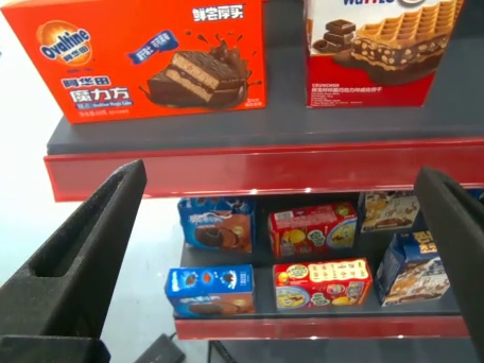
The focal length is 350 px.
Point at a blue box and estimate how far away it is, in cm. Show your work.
Location: (208, 291)
Edges: (166, 293), (252, 289)
Size in the image = √((252 − 166)² + (293 − 289)²) = 86 px
Real size ≈ 12.8 cm
Depth = focal length × real size / size in the image = 350 × 12.8 / 86 = 52.1 cm
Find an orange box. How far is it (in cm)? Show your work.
Location: (138, 58)
Edges: (33, 61), (263, 61)
Size in the image = 263 − 33 = 230 px
Real size ≈ 16.2 cm
Depth = focal length × real size / size in the image = 350 × 16.2 / 230 = 24.7 cm
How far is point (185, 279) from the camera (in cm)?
51.4
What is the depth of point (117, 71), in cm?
25.1
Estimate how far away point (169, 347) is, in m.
0.97
